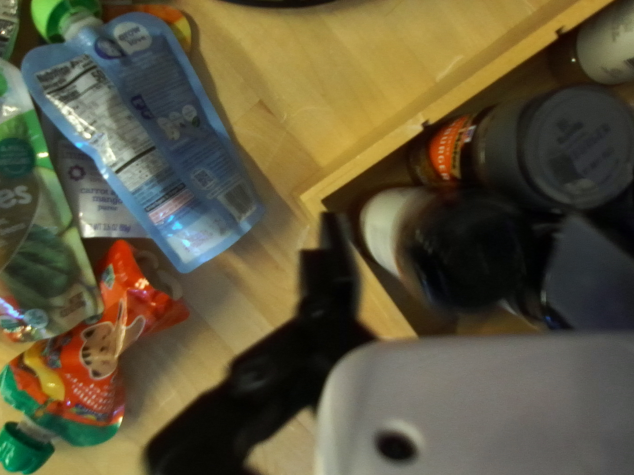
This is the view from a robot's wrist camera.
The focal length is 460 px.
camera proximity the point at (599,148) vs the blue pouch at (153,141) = the point at (599,148)
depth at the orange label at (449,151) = 20.9 centimetres
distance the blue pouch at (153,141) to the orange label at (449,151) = 13.8 centimetres
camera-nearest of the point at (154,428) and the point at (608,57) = the point at (608,57)
